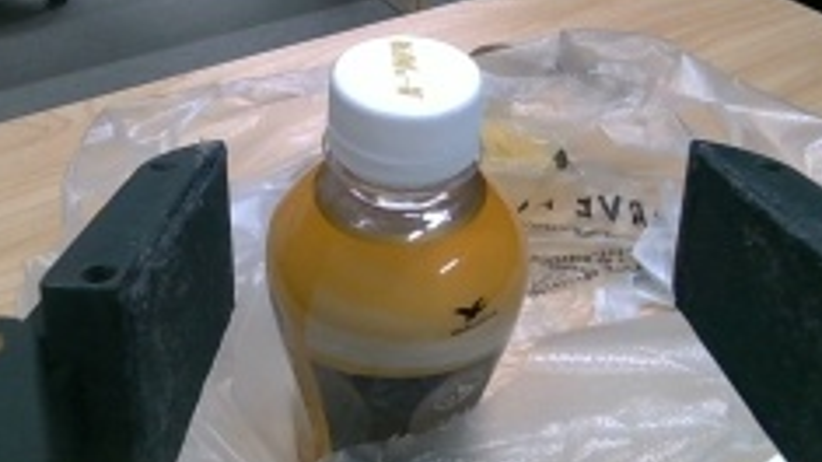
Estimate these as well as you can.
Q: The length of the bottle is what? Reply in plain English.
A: Approximately 3.3 in.
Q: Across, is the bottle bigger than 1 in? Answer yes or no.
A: yes
